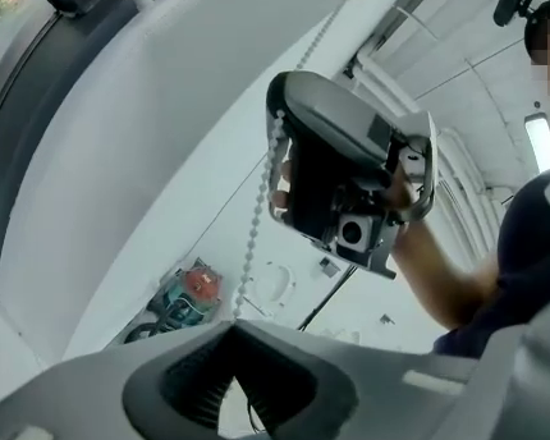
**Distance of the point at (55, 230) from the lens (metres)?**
About 0.16 m

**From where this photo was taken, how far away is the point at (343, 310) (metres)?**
About 2.03 m

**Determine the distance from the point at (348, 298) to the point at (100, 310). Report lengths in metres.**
About 2.23 m

